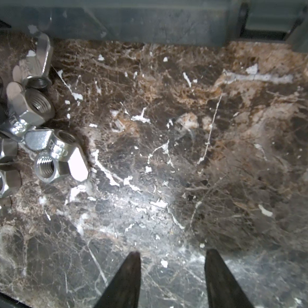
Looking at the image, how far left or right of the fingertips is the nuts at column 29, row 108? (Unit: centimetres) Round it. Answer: left 10 cm
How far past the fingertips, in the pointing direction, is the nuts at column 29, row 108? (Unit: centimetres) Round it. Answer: 7 cm
